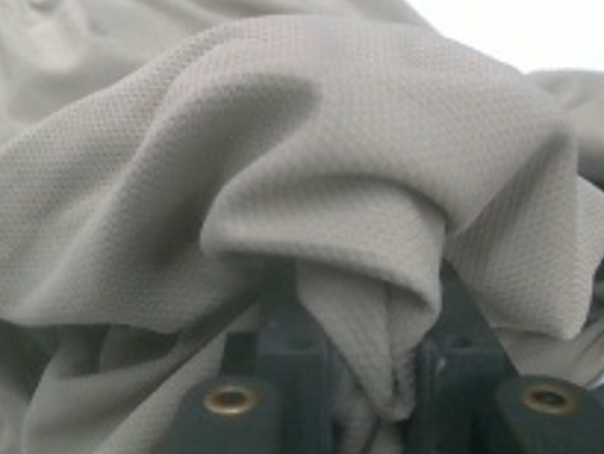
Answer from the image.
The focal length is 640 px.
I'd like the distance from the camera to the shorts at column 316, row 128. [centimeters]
8.6 centimeters

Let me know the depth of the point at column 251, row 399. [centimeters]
7.1 centimeters

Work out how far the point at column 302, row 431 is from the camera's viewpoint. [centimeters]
7.8 centimeters

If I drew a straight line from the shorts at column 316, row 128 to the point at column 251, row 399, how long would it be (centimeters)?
3.6 centimeters

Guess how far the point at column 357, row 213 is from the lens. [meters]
0.086 meters

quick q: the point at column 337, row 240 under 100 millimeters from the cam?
Yep

